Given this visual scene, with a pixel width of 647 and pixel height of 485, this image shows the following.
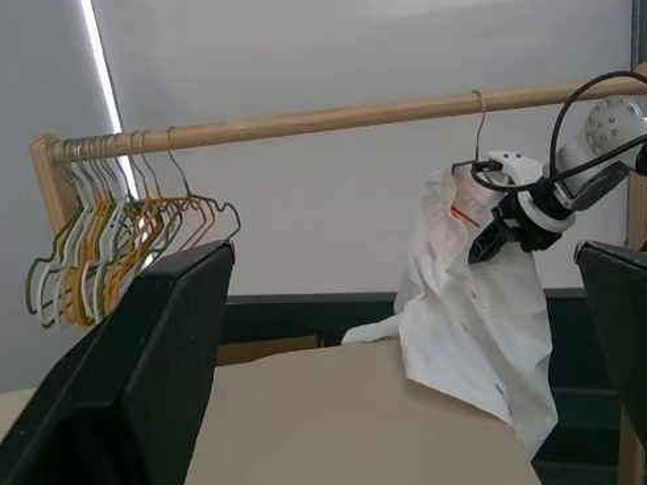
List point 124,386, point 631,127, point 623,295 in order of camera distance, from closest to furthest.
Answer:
1. point 124,386
2. point 623,295
3. point 631,127

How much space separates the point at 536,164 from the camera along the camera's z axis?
550mm

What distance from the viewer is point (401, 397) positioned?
0.596 m

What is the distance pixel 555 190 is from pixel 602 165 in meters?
0.052

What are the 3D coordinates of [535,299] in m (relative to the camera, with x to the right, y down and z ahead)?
(0.243, 0.066, 0.587)

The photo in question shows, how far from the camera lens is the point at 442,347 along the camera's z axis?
61.2 centimetres

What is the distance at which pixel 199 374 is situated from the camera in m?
0.083

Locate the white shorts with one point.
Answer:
(475,311)

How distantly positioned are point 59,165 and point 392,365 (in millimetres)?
493

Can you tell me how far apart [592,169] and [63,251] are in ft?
1.925

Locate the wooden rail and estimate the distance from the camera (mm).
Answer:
(331, 117), 683 mm

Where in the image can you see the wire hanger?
[478,131]

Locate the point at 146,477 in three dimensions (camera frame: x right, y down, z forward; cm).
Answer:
(-2.3, 3.0, 6.8)

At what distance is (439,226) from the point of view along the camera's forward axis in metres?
0.650

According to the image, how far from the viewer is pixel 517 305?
0.590 m

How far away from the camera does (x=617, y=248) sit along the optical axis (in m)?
0.097

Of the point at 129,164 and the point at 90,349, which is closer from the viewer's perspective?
the point at 90,349

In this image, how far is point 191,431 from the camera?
0.081 meters

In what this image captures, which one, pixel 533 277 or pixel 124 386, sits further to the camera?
pixel 533 277

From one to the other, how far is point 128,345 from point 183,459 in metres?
0.022
